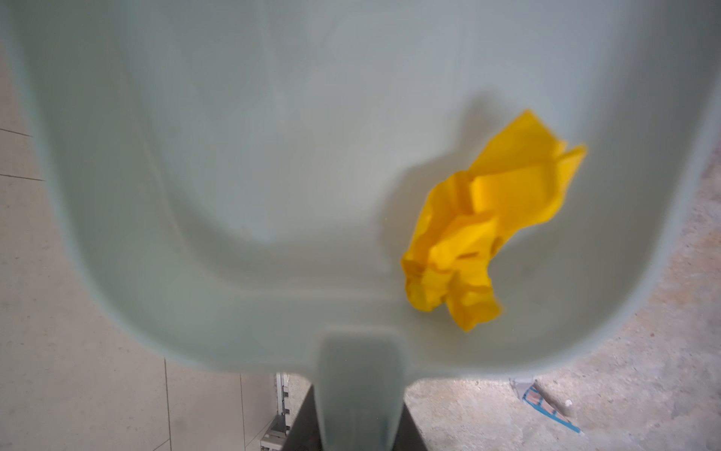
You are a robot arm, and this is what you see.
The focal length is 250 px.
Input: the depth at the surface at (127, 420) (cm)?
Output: 28.0 cm
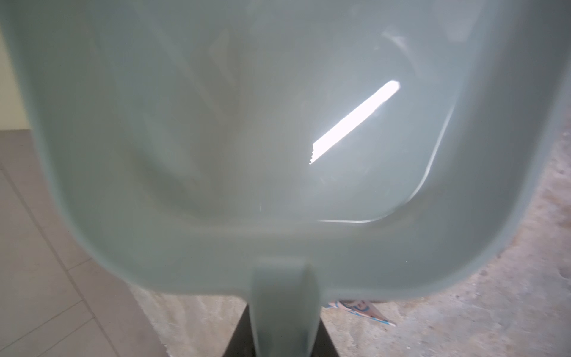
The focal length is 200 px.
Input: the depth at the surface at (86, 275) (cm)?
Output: 38.3 cm
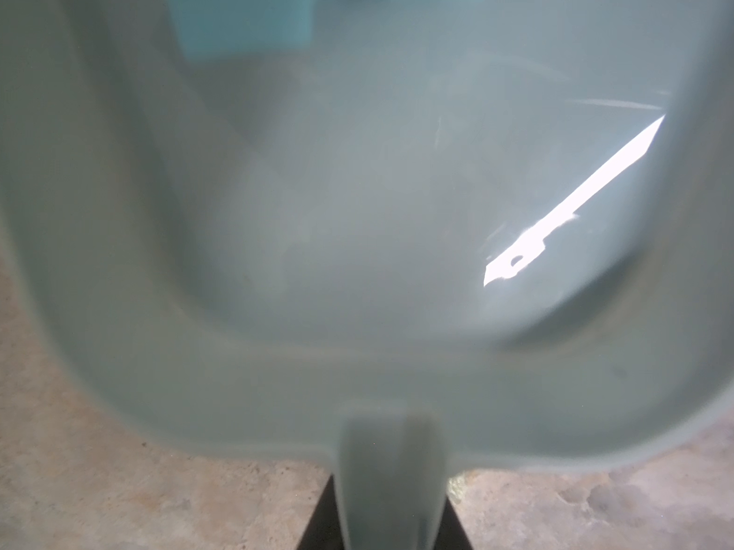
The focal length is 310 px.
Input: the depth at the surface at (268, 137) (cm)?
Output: 7.2 cm
